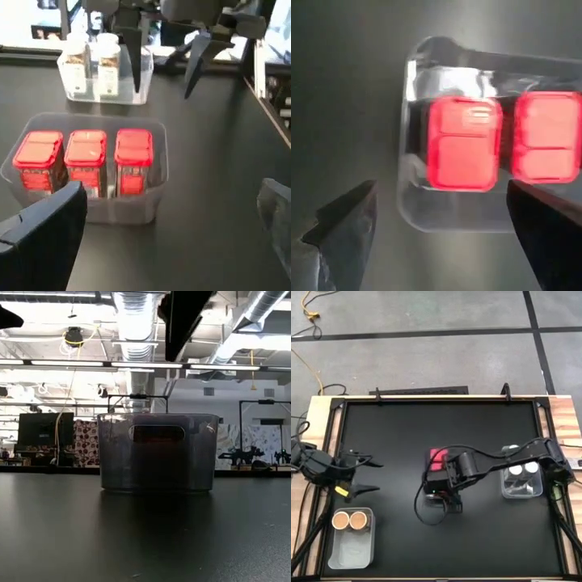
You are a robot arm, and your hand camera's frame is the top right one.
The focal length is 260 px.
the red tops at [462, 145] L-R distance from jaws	17 mm to the right
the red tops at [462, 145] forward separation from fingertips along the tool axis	70 mm
